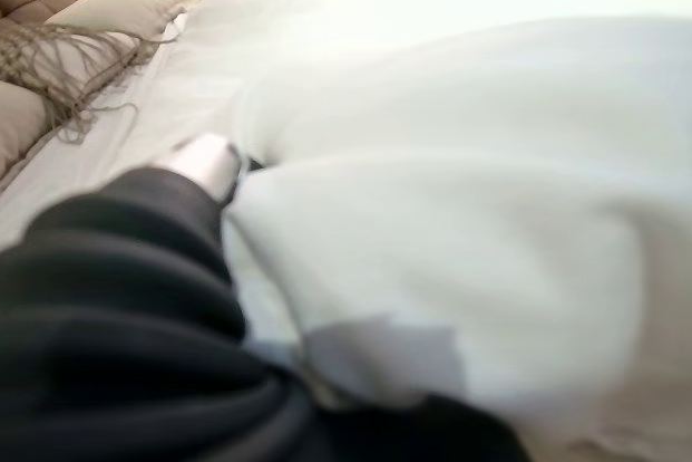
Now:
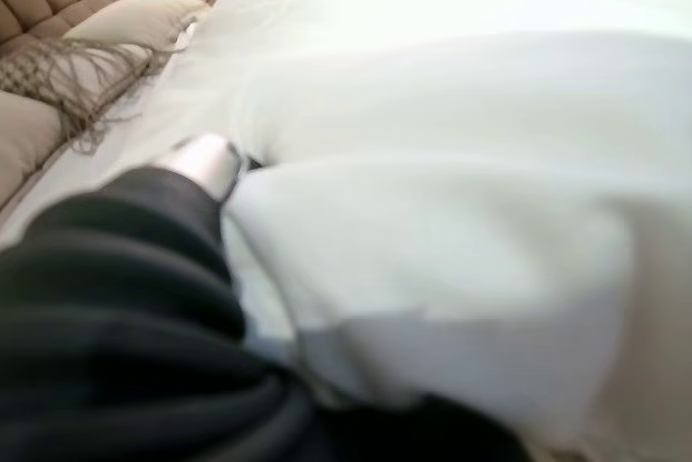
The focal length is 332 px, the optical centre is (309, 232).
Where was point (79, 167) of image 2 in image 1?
[65, 158]
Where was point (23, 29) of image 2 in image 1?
[3, 13]
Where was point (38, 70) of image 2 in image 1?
[21, 55]
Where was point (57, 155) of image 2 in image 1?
[41, 144]
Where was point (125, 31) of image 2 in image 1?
[111, 19]
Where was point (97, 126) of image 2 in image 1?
[84, 115]
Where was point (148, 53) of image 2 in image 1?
[136, 42]
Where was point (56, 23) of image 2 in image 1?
[37, 9]
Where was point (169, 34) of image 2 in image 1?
[157, 23]
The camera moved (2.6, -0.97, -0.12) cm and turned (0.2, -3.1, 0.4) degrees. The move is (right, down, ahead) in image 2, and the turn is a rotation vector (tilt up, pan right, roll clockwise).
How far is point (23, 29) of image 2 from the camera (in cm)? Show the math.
Match in image 1: (3, 13)
Lens distortion: too large to triangulate
Depth ≈ 102.4 cm
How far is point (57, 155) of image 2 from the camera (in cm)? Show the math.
Match in image 1: (41, 144)
Lens distortion: small
Without the rotation = (41, 144) rotated by (-0.2, 3.1, -0.4) degrees = (69, 151)
Shift in x = 69 - 57 = 12 px
Pixels from centre = 69 - 309 = -240 px
Depth = (focal length * move right - pixels from centre * move ahead) / shift = (332 * 2.6 - (-240) * (-0.12)) / 12 = (863.2 - 28.8) / 12 = 834.4 / 12 = 69.5 cm
